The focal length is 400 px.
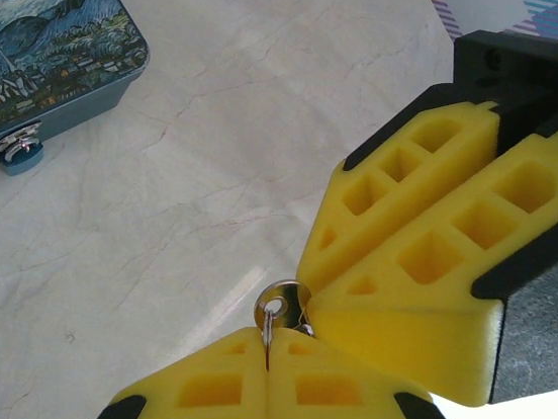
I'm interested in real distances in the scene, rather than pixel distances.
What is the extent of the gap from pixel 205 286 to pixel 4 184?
0.16m

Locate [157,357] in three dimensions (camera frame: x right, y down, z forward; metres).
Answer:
(-0.089, 0.108, 0.289)

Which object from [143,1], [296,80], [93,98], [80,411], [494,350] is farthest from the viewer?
[296,80]

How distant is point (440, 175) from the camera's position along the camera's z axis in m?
0.09

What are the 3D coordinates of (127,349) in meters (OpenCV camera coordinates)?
(-0.107, 0.099, 0.278)

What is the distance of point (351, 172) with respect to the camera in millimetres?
108

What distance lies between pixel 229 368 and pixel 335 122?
0.37m

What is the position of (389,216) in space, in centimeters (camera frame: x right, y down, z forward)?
(2.6, 0.2, 9.4)

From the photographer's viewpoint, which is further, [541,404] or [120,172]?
[541,404]

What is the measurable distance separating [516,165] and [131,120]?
0.902 ft

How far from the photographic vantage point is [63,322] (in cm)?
25.7

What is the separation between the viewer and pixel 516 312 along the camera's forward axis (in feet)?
0.23

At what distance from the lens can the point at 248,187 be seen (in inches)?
13.71

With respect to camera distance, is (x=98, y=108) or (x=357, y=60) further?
(x=357, y=60)

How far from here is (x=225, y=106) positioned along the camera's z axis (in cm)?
34.5

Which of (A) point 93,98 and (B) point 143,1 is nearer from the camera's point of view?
(A) point 93,98

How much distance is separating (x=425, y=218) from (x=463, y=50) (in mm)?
67

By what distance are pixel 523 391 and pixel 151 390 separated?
0.245 feet

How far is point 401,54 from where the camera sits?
0.49 meters

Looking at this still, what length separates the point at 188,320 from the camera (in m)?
0.30

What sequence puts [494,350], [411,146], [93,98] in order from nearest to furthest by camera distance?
[494,350] → [411,146] → [93,98]

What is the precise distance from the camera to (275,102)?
1.233 ft

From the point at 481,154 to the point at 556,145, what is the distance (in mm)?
17
